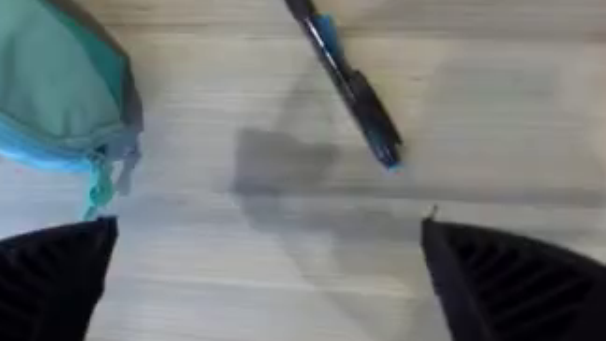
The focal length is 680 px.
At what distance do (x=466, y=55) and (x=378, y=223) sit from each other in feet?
0.344

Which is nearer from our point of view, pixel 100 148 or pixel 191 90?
pixel 100 148

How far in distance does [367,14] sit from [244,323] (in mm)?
193

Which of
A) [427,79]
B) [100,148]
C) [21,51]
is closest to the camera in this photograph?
[21,51]

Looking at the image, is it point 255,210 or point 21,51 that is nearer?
point 21,51

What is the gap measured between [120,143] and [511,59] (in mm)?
224

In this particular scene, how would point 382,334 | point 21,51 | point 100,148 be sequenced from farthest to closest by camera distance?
point 382,334, point 100,148, point 21,51

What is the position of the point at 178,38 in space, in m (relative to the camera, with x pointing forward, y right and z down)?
(0.384, -0.071, -0.075)

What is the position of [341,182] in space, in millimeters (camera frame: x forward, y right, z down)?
(392, 21, 7)

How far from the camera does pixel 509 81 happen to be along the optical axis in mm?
377

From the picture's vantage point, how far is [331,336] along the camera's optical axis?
40.7cm

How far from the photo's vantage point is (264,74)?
384 mm

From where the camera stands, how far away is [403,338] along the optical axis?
0.405 m

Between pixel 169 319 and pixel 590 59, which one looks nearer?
pixel 590 59

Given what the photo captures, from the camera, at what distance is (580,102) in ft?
1.233

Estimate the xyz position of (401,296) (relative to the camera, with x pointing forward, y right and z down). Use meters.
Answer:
(0.401, 0.056, 0.073)

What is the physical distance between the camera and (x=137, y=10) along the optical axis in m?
0.383

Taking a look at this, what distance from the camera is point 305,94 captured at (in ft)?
1.262

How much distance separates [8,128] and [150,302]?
15.1cm

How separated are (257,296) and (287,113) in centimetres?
11.1

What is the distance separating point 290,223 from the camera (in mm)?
398

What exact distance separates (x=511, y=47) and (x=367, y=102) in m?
0.082

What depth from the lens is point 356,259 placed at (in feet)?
1.308
